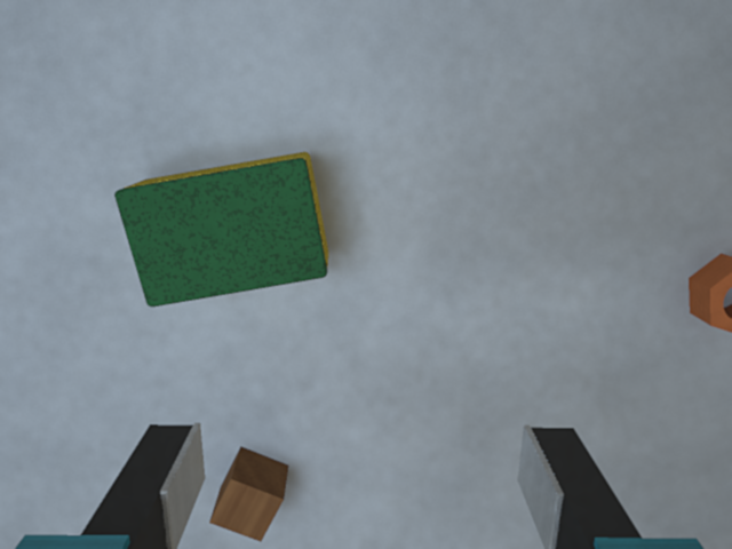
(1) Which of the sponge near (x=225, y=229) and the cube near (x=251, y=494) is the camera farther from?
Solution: Of the sponge near (x=225, y=229) and the cube near (x=251, y=494), the one sitting further away is the cube.
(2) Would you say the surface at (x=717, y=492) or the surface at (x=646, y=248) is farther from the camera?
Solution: For the surface at (x=717, y=492) versus the surface at (x=646, y=248), the deeper object is the surface at (x=717, y=492).
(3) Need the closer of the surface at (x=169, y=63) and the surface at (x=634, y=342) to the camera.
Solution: The surface at (x=169, y=63) and the surface at (x=634, y=342) differ in depth, and the closer of them is the surface at (x=169, y=63).
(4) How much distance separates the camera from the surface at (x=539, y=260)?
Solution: Measured from the camera, the surface at (x=539, y=260) is 322 mm away.
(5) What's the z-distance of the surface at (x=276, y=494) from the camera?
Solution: The surface at (x=276, y=494) appears at a camera distance of 324 mm.
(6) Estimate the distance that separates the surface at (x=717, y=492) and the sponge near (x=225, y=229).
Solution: Measured point to point, the surface at (x=717, y=492) and the sponge near (x=225, y=229) are 355 mm apart.
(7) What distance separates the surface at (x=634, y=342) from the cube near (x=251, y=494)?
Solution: Straight-line distance, the surface at (x=634, y=342) to the cube near (x=251, y=494): 240 mm.
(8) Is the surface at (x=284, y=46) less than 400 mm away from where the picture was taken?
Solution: yes
